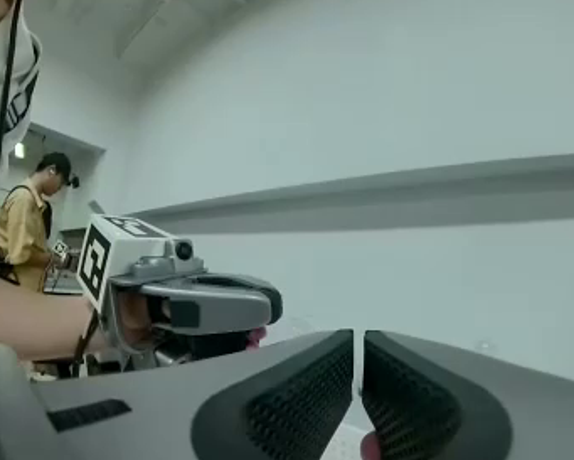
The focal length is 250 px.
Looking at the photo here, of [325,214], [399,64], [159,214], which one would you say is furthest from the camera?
[159,214]

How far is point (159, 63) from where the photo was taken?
2476 millimetres

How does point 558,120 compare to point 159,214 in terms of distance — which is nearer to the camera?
point 558,120

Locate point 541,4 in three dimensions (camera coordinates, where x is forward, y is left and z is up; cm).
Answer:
(39.0, -80.0, 79.4)

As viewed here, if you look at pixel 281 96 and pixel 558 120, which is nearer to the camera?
pixel 558 120

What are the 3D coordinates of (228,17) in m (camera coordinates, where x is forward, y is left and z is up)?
(1.710, 0.568, 1.640)

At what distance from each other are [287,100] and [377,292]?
888mm

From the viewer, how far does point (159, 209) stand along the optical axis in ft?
5.790

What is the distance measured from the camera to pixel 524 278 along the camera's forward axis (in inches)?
20.66

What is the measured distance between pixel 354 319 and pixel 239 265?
663 mm

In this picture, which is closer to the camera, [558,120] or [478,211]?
[558,120]

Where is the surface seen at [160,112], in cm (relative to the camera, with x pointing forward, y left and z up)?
(205.1, 110.7, 95.8)

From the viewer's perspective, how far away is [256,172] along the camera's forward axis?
3.629ft

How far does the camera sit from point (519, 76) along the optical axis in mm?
462

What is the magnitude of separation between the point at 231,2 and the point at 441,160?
6.866 ft

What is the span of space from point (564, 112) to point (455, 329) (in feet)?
2.391

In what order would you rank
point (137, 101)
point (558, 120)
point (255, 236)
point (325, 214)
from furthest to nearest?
point (137, 101)
point (255, 236)
point (325, 214)
point (558, 120)

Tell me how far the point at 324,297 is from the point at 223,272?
0.643m

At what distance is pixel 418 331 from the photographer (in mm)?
721

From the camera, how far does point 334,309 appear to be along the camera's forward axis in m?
0.939

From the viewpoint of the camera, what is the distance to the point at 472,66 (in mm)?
561

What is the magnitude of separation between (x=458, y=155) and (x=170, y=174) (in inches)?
64.75

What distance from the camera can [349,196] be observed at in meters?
0.964
